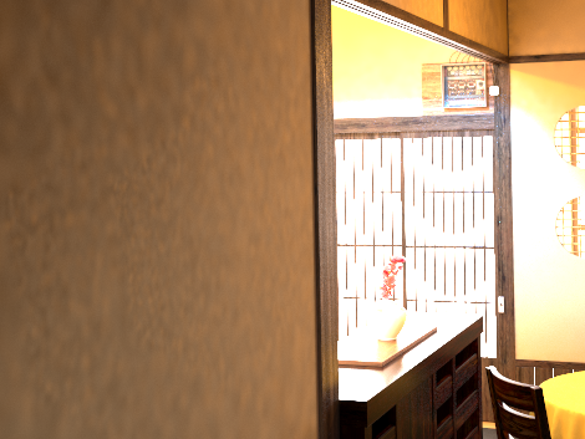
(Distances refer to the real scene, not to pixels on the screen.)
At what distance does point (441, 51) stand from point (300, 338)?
436 cm

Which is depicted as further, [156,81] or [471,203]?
[471,203]

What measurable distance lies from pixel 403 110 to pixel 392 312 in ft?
9.60

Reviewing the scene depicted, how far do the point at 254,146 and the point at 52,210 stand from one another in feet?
3.64

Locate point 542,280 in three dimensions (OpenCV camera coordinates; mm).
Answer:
(1671, 404, 7496)

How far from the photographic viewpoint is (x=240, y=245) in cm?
322

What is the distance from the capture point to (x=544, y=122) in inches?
292

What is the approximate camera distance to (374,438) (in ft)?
13.8

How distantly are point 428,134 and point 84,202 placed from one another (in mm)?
5525

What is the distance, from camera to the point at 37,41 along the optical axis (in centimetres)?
223

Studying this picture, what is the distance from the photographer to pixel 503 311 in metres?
7.58

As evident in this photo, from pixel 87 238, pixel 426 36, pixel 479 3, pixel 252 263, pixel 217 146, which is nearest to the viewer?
pixel 87 238

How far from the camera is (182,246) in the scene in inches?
113

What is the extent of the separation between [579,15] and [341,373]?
3826mm

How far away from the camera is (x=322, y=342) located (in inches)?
152

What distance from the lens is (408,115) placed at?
7742mm

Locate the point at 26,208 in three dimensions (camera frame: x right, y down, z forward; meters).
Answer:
(-0.53, -0.02, 2.20)

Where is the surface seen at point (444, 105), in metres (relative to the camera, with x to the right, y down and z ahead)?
(1.05, -0.79, 7.63)

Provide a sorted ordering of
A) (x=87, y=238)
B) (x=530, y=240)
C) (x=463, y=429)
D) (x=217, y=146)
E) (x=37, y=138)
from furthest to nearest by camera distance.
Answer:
(x=530, y=240) > (x=463, y=429) > (x=217, y=146) > (x=87, y=238) > (x=37, y=138)

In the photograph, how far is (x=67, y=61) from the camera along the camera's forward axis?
233 centimetres

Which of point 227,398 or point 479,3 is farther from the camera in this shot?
point 479,3

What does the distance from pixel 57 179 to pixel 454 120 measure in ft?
18.3

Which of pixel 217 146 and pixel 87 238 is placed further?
pixel 217 146
